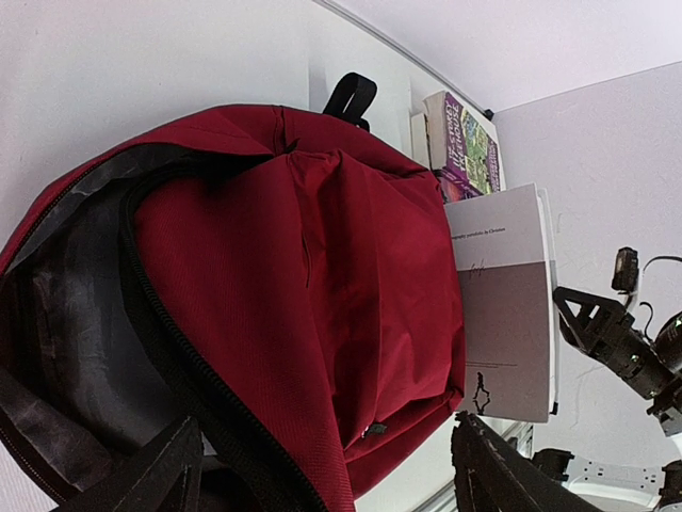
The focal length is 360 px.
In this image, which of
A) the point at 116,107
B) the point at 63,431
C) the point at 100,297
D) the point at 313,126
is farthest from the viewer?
the point at 313,126

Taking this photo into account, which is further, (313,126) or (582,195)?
(582,195)

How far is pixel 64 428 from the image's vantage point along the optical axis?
0.146 metres

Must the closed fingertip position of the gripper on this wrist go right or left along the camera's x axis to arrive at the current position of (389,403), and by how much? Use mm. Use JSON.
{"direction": "right", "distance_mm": 46}

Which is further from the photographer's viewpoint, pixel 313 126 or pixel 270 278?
pixel 313 126

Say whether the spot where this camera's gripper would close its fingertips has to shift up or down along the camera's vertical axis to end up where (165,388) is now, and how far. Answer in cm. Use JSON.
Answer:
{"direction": "down", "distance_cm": 4.4}

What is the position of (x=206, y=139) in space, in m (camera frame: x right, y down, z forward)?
(-0.073, -0.064, 0.195)

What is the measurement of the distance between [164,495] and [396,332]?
0.221 metres

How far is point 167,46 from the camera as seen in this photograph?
266mm

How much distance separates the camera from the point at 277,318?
16.8cm

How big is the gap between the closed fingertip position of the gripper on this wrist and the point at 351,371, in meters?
0.162

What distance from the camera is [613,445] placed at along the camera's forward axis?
1.801ft

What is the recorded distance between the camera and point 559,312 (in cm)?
35.5

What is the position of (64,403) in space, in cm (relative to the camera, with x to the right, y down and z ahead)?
(-16.5, 9.5, 16.8)

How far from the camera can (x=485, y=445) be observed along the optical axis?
0.242ft

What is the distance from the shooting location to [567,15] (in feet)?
1.428

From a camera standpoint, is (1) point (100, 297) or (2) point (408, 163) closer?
(1) point (100, 297)

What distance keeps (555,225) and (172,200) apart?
788 millimetres

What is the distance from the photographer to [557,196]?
70.5 cm

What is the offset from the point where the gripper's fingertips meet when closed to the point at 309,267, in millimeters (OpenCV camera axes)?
(-15, -40, 148)

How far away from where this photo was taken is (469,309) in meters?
0.414

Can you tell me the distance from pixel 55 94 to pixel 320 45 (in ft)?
1.017

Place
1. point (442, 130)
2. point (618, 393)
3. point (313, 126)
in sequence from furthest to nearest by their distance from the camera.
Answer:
point (618, 393) > point (442, 130) > point (313, 126)

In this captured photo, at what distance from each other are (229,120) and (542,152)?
76.2 cm

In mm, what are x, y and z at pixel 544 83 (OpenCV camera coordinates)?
(474, -370, 659)

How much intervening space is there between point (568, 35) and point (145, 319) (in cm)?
74.8

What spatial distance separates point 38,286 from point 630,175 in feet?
3.034
